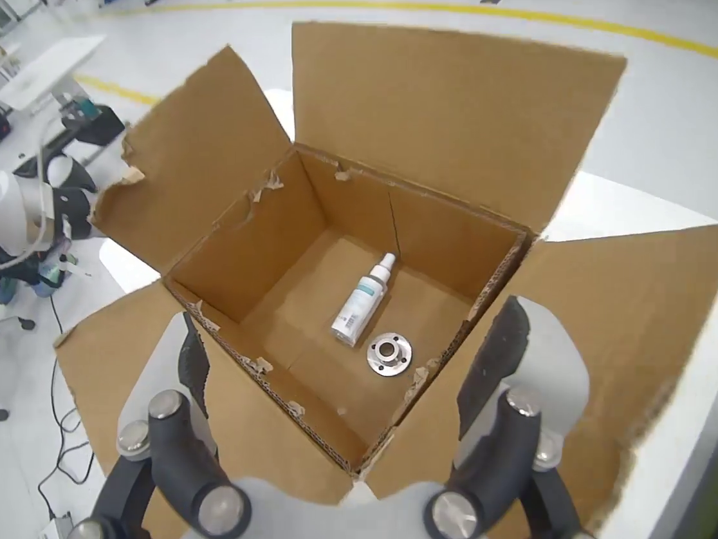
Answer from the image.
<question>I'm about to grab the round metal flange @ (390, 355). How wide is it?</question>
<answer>~5.8 centimetres</answer>
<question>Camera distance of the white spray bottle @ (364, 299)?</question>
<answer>~39.9 centimetres</answer>
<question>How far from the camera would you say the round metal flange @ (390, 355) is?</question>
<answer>~38.7 centimetres</answer>
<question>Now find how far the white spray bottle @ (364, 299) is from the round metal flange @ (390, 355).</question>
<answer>~7.7 centimetres</answer>
